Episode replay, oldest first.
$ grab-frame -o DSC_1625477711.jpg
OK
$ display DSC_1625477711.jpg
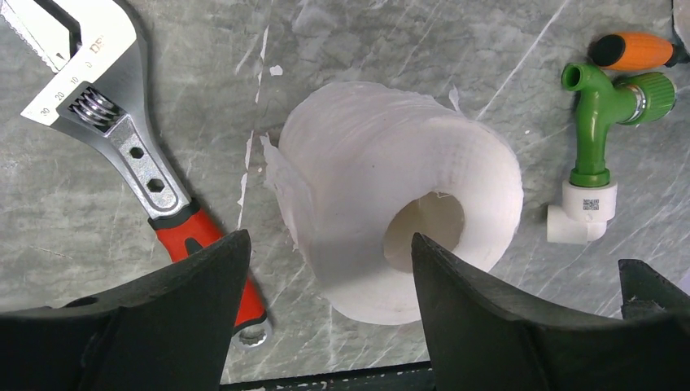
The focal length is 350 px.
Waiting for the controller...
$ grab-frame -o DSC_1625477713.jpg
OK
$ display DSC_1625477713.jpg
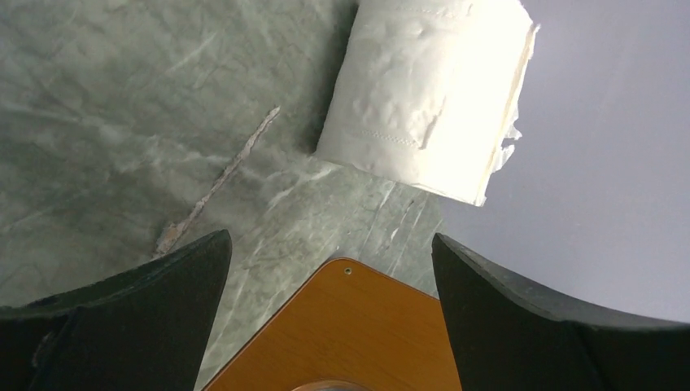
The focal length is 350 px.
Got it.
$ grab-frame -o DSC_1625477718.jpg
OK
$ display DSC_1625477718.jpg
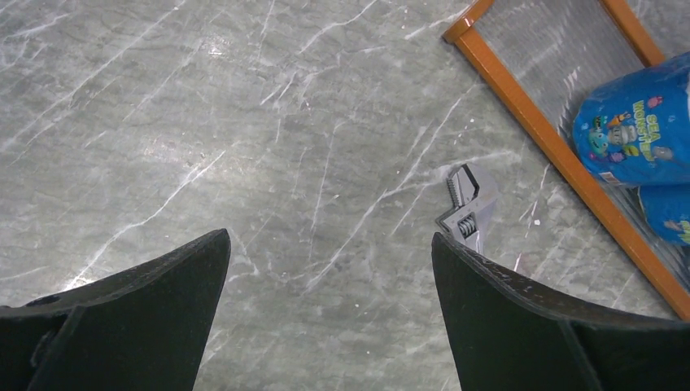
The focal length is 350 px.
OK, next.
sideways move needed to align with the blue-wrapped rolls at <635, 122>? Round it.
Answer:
10 inches to the right, roughly.
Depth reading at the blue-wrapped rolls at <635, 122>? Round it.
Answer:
Looks like 12 inches.
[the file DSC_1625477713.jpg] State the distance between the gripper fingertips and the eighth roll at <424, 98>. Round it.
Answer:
Around 3 inches to the eighth roll at <424, 98>.
